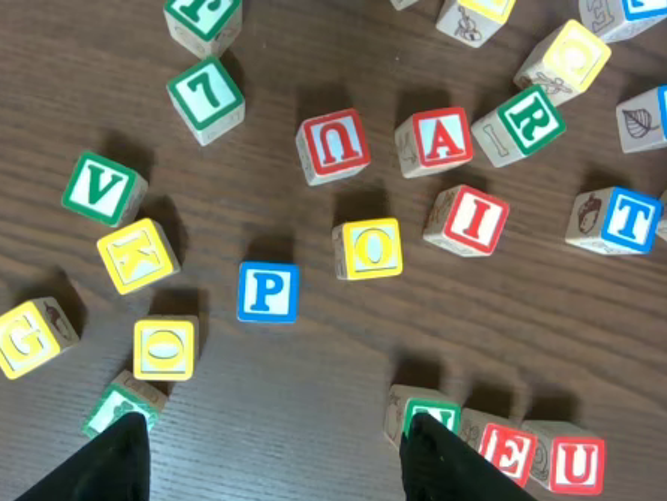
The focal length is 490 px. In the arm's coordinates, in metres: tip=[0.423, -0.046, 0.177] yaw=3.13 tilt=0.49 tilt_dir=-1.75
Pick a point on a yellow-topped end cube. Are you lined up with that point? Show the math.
Yellow-topped end cube: at (165, 335)
Where the gripper would land: (241, 338)
Error right in the picture ≈ -0.039 m
Error up in the picture ≈ 0.005 m
Picture right, in the arm's axes = (cos(yaw), sin(yaw)) = (cos(3.13), sin(3.13)) = (-1.000, 0.012)
Picture up, in the arm's axes = (-sin(yaw), cos(yaw)) = (-0.012, -1.000)
Move = error right · picture right + error up · picture up = -0.039 · (-1.000, 0.012) + 0.005 · (-0.012, -1.000) = (0.039, -0.005) m
New position = tip + move = (0.423, -0.046) + (0.039, -0.005) = (0.462, -0.051) m
Distance to move = √(0.039² + (-0.005)²) = 0.039 m
Lined up (within 0.02 m)? 0.039 ≥ 0.02, so no
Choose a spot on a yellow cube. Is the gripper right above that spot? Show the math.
Yellow cube: at (32, 334)
Where the gripper would land: (241, 338)
Error right in the picture ≈ -0.105 m
Error up in the picture ≈ 0.005 m
Picture right, in the arm's axes = (cos(yaw), sin(yaw)) = (cos(3.13), sin(3.13)) = (-1.000, 0.012)
Picture up, in the arm's axes = (-sin(yaw), cos(yaw)) = (-0.012, -1.000)
Move = error right · picture right + error up · picture up = -0.105 · (-1.000, 0.012) + 0.005 · (-0.012, -1.000) = (0.105, -0.006) m
New position = tip + move = (0.423, -0.046) + (0.105, -0.006) = (0.528, -0.052) m
Distance to move = √(0.105² + (-0.006)²) = 0.105 m
Lined up (within 0.02 m)? 0.105 ≥ 0.02, so no
